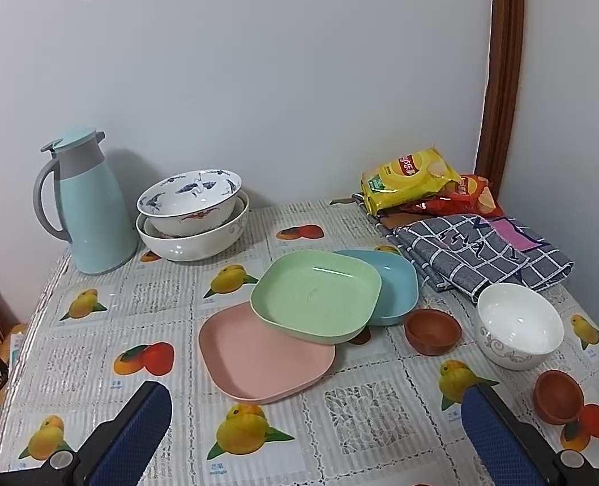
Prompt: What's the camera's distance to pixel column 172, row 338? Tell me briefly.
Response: Pixel column 172, row 338 is at a depth of 416mm.

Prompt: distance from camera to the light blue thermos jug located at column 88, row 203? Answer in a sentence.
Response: Measured from the camera, the light blue thermos jug located at column 88, row 203 is 484mm away.

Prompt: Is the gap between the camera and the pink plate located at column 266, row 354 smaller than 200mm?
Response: No

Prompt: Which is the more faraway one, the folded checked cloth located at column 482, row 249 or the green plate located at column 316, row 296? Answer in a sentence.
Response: Comparing the green plate located at column 316, row 296 and the folded checked cloth located at column 482, row 249, the more distant object is the folded checked cloth.

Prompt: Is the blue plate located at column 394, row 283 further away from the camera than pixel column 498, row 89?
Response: No

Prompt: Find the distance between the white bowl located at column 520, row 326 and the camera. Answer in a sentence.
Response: The distance between the camera and the white bowl located at column 520, row 326 comes out to 387mm.

